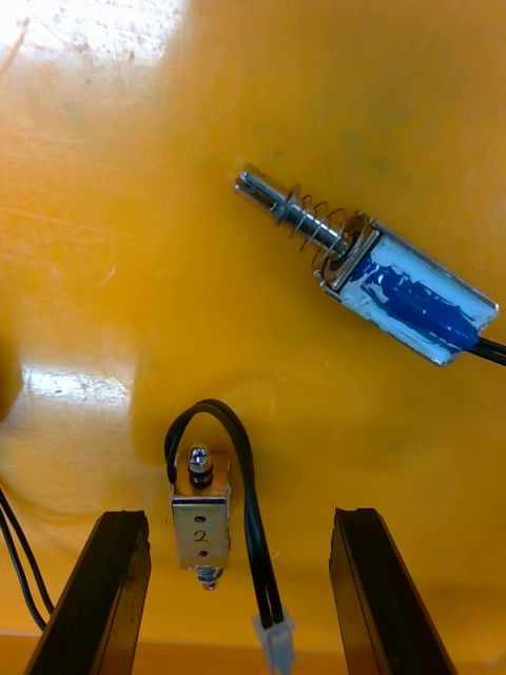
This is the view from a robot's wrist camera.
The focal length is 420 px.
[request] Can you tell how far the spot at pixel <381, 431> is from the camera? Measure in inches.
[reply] 4.3
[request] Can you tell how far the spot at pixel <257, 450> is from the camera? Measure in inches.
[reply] 4.4
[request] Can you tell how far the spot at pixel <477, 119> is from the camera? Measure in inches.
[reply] 2.9
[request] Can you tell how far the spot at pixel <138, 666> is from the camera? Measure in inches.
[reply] 6.0
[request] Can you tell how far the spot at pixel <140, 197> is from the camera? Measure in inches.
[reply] 3.1
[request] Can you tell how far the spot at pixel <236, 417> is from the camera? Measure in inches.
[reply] 4.1
